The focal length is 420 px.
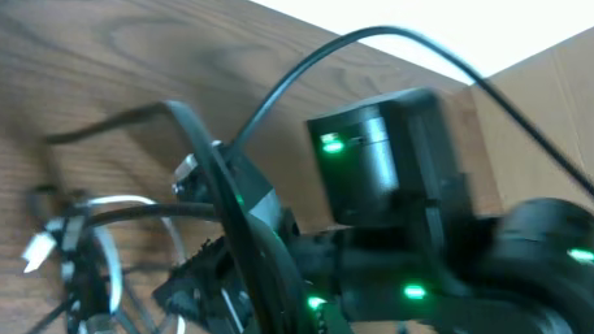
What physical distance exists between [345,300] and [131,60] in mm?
320

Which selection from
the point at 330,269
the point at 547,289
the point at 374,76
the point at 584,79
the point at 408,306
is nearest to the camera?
the point at 547,289

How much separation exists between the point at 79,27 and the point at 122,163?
5.20 inches

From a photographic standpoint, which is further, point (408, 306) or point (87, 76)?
point (87, 76)

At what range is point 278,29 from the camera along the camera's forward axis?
1.902 feet

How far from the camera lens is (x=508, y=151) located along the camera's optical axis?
0.895m

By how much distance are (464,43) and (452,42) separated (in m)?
0.030

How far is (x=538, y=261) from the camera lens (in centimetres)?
16.5

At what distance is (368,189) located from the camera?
20.3cm

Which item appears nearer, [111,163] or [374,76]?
[111,163]

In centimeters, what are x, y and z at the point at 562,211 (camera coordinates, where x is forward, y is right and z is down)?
(19.3, 12.3, 2.1)

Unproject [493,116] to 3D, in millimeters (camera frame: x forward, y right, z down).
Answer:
(922, 430, -110)

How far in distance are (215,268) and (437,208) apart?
0.133m

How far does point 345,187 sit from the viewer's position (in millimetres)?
210

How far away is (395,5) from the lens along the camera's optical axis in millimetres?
633

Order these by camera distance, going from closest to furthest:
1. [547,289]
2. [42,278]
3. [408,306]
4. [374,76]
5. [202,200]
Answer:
[547,289] < [408,306] < [202,200] < [42,278] < [374,76]

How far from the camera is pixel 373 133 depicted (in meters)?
0.199

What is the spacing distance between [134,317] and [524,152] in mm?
817

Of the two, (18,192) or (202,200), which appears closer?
(202,200)

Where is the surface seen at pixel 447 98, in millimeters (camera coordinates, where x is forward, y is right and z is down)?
(872, 311, -141)

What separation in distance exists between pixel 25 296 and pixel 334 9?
512 mm

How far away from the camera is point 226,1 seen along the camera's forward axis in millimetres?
528

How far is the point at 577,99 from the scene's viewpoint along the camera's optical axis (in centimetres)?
80.1
